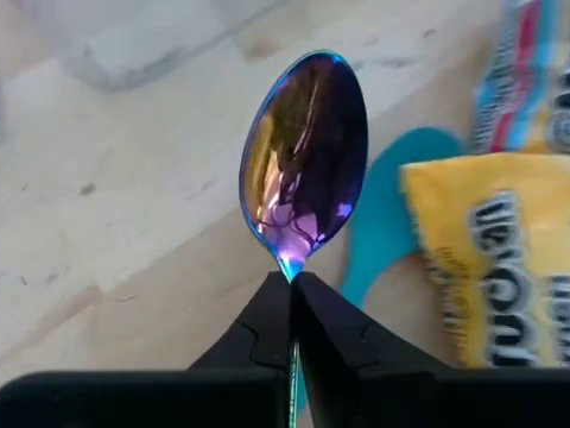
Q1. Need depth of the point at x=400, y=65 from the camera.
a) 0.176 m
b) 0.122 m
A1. a

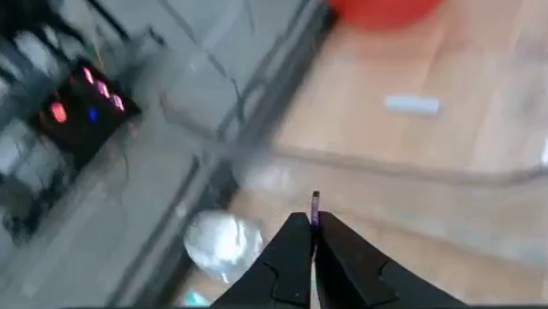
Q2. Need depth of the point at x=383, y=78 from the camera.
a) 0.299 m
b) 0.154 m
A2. a

